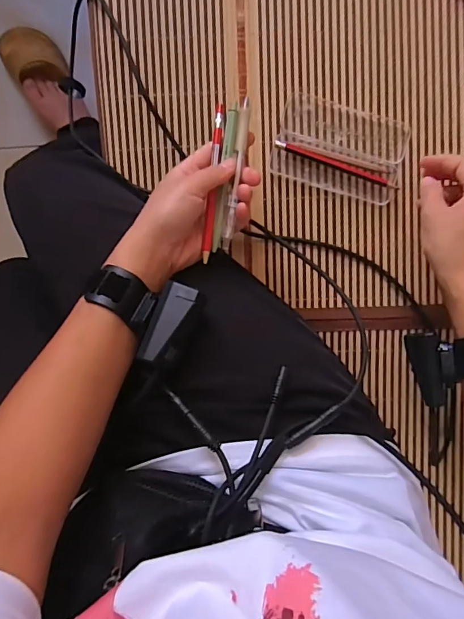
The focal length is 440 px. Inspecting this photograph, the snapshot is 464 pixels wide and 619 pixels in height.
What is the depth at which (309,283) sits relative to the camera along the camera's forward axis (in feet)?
1.609

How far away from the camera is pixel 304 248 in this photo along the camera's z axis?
0.485 metres

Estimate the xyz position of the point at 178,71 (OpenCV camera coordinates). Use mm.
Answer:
(-58, -256, 477)

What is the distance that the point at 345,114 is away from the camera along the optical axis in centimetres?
47.4

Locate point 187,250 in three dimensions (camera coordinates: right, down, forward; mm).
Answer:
(-40, -52, 397)

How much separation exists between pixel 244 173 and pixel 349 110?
0.158 meters

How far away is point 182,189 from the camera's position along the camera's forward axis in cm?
37.3

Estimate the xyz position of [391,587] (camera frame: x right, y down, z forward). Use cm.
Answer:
(8.9, 15.5, 25.0)

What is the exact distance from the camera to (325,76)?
47.2 centimetres

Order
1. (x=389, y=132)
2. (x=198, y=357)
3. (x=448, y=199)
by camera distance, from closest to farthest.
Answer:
(x=198, y=357)
(x=448, y=199)
(x=389, y=132)

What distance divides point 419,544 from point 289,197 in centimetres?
34.4

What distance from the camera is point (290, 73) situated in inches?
18.55

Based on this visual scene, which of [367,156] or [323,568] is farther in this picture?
[367,156]

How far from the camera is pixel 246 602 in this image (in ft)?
0.767

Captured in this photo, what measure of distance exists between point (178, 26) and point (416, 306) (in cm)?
39.4

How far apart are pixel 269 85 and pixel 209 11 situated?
0.332 feet

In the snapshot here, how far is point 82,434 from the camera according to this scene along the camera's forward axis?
12.62 inches

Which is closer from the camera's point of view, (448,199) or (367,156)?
(448,199)

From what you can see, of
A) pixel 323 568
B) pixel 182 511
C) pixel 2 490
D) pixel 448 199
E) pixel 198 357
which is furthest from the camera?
pixel 448 199

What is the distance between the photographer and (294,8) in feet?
1.535

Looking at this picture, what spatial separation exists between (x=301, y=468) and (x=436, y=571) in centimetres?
12.1

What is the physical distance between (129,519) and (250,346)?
16.1 centimetres
